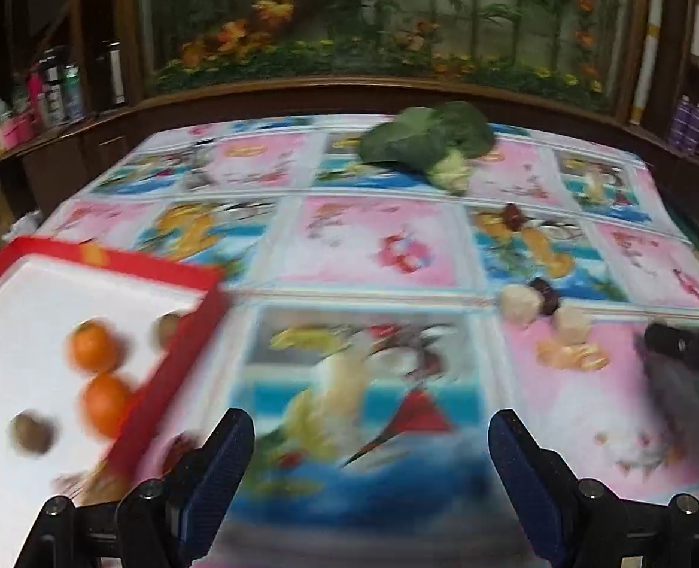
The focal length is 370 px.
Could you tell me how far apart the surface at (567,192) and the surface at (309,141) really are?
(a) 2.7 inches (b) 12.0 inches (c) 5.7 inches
(b)

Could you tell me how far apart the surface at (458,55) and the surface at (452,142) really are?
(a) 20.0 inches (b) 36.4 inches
(b)

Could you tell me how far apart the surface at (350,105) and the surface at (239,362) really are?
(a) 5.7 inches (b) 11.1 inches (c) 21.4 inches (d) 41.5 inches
(d)

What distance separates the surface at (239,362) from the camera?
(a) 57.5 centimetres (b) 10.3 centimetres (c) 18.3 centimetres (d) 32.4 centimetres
(c)

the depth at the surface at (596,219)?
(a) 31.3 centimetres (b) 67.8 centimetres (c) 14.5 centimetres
(a)

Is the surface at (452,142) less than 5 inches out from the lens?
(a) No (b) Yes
(a)

